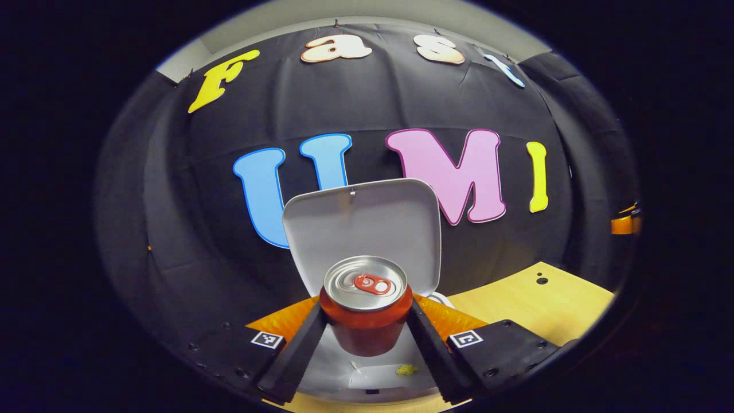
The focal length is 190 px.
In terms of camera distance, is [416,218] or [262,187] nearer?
[416,218]

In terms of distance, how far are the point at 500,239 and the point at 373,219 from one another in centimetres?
52.1

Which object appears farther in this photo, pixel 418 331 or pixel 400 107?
pixel 400 107

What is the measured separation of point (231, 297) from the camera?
1.479 ft

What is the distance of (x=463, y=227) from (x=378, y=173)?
0.296 meters

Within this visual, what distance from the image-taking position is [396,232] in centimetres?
21.8

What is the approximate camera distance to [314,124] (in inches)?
16.20

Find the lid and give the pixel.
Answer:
(361, 229)

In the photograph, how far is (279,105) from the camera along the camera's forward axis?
0.389 meters

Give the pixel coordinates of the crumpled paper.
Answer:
(405, 369)

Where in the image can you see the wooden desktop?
(533, 304)

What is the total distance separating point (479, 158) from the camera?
1.416 feet

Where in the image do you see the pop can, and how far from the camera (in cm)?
(366, 304), 9.3 cm

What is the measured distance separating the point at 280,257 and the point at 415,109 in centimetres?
59.7

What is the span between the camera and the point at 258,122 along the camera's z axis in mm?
389

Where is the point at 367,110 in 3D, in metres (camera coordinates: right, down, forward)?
(0.002, -0.296, 0.414)

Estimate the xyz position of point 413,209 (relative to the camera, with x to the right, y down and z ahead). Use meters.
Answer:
(0.054, -0.001, 0.211)

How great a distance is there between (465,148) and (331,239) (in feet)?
1.466

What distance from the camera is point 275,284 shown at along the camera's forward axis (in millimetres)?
480

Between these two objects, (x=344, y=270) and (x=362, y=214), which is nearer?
(x=344, y=270)

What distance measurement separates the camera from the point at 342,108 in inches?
16.15
